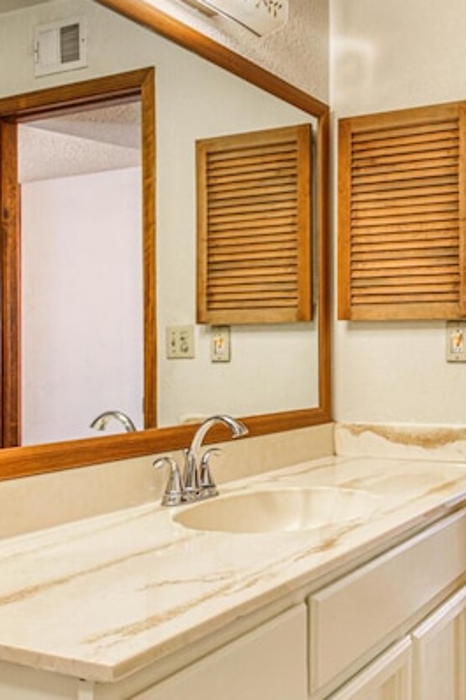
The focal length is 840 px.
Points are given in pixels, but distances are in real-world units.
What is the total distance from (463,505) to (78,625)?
108 centimetres

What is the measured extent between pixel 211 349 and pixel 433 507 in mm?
669

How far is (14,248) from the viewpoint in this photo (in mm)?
1526

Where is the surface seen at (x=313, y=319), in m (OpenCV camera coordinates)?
(0.24, -0.09, 2.42)

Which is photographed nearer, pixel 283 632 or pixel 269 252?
pixel 283 632

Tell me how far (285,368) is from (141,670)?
55.4 inches

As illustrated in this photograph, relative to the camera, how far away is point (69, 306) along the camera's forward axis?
65.5 inches

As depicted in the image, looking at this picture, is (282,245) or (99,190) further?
(282,245)

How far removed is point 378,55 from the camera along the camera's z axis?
7.93 ft

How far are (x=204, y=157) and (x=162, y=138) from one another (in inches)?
6.3

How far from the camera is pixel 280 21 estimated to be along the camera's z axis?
6.84 feet

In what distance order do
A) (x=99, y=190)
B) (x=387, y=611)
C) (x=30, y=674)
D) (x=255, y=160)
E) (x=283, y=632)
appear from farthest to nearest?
(x=255, y=160) → (x=99, y=190) → (x=387, y=611) → (x=283, y=632) → (x=30, y=674)

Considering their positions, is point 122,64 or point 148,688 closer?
point 148,688

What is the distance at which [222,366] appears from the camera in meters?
2.05

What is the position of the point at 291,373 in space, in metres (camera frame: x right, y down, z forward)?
(0.17, 0.06, 2.32)

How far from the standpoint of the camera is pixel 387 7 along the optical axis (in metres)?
2.40

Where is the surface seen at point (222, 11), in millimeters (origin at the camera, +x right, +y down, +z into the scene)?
(-18, -782, 1951)

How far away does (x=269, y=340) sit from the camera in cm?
224

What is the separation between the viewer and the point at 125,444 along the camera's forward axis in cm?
174

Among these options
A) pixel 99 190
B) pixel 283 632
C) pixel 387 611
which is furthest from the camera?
pixel 99 190

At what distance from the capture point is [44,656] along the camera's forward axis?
914mm

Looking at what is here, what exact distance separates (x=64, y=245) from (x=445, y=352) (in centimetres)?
115

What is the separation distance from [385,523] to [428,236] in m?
1.08
